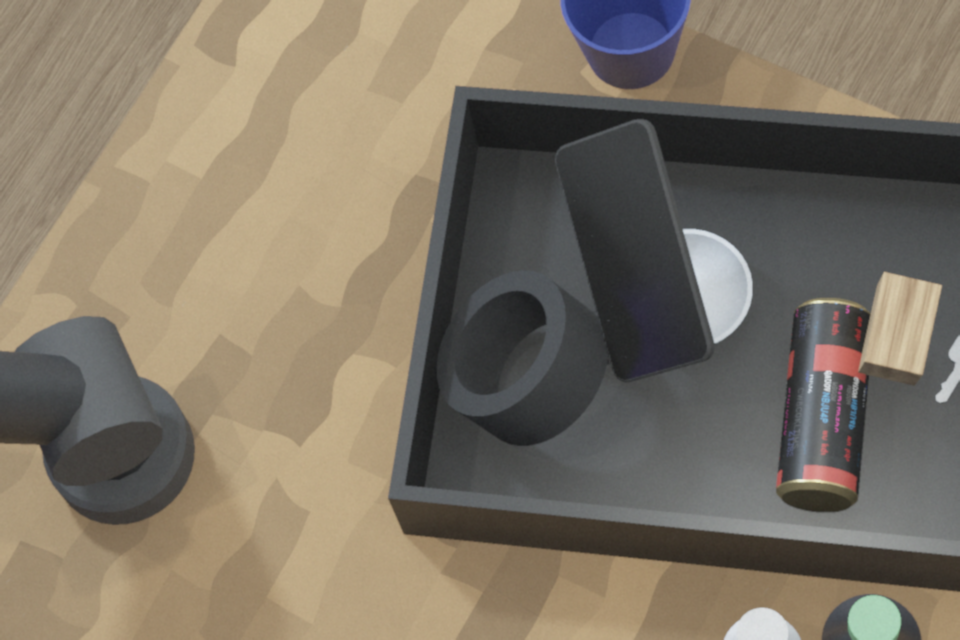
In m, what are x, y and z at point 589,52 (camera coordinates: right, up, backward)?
(0.076, 0.185, -1.705)

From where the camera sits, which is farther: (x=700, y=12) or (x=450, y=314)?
(x=700, y=12)

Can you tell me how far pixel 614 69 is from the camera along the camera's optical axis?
171.6cm

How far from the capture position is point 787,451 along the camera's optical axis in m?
1.589

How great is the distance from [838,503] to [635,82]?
347mm

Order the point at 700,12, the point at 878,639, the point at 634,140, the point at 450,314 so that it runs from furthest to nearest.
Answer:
the point at 700,12 > the point at 450,314 > the point at 634,140 > the point at 878,639

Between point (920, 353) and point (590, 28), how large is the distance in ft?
1.193

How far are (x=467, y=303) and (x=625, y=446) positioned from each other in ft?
0.468

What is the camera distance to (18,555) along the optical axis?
166.7 cm

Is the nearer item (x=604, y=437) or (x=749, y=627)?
(x=749, y=627)

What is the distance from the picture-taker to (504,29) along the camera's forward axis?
1.786m

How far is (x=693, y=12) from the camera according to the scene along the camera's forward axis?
2812 mm

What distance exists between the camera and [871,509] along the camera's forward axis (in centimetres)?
161.2

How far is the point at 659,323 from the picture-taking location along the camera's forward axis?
158.5 cm

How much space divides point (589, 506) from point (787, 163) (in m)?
0.305

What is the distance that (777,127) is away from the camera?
1.656 metres

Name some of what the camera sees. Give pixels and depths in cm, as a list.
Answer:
- cup (627, 37): 176.8 cm
- phone (634, 251): 159.0 cm

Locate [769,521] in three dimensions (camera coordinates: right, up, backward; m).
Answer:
(0.190, -0.132, -1.616)
